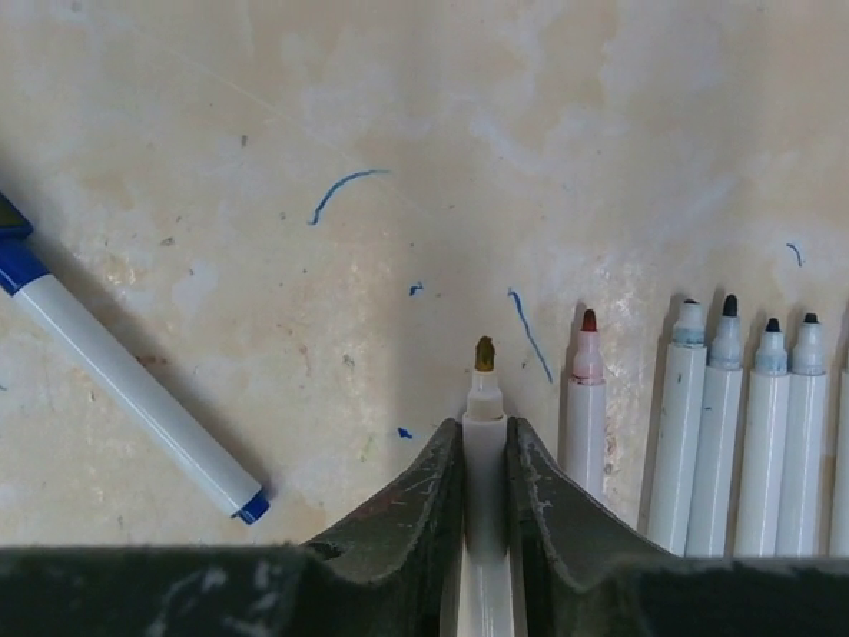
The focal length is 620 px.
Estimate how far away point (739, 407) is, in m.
0.153
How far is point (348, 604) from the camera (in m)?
0.044
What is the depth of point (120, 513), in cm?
15.2
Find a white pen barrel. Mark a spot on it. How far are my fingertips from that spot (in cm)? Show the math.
Where the fingertips would meet: pixel (487, 433), depth ≈ 14.9 cm
White pen barrel: pixel (46, 301), depth ≈ 13.2 cm
Ahead = object depth − fingertip depth = 13.2 − 14.9 = -1.7 cm
Right of the fingertips ≈ -9.4 cm
Down from the fingertips ≈ -3.0 cm
Straight-line distance = √(ahead² + right² + down²) = √((-1.7)² + (-9.4)² + (-3.0)²) = 10.0 cm
